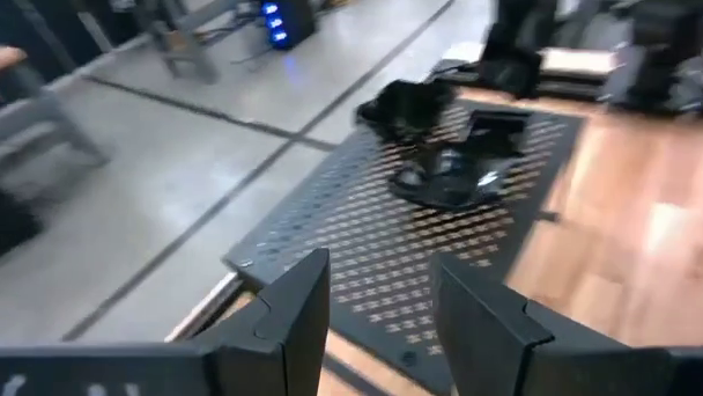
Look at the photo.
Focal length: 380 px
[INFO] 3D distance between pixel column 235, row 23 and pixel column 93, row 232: 2.56 m
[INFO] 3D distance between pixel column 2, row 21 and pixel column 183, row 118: 2.32 m
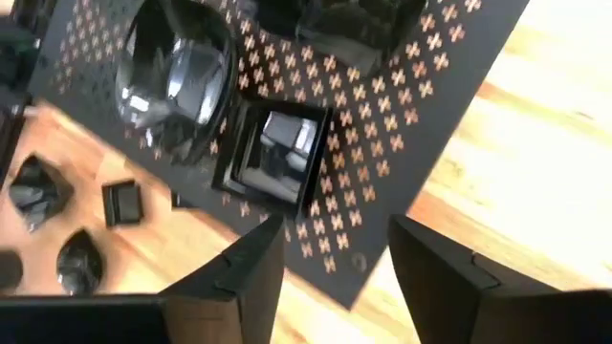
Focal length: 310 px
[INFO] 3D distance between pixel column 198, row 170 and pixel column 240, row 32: 0.10 m
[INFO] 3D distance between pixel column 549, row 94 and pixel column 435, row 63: 0.18 m
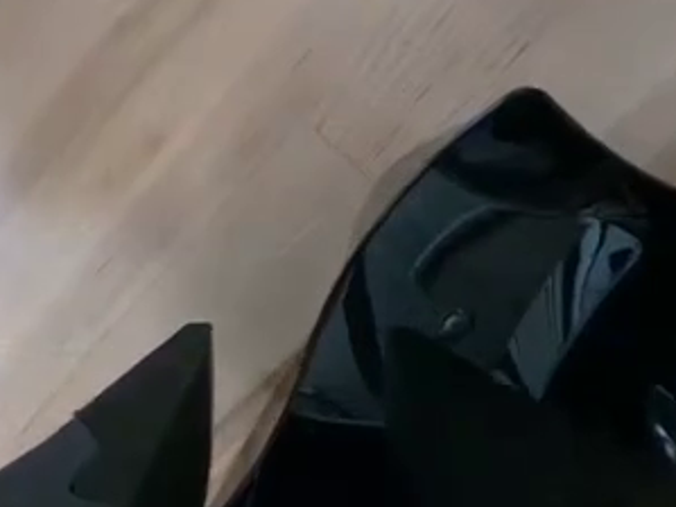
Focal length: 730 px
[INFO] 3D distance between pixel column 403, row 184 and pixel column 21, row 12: 0.07 m
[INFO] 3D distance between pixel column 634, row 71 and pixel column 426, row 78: 0.04 m
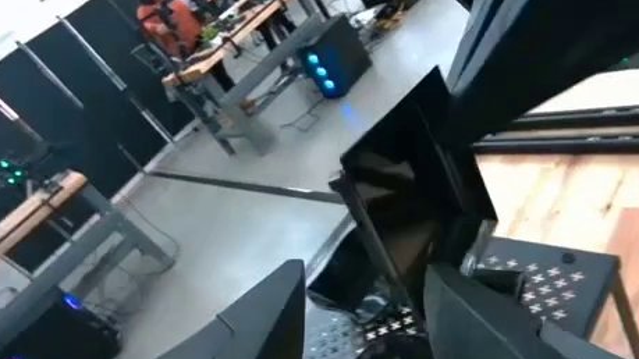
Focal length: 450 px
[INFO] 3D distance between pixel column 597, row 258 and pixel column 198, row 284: 2.66 m
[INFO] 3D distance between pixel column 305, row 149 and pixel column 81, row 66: 2.75 m
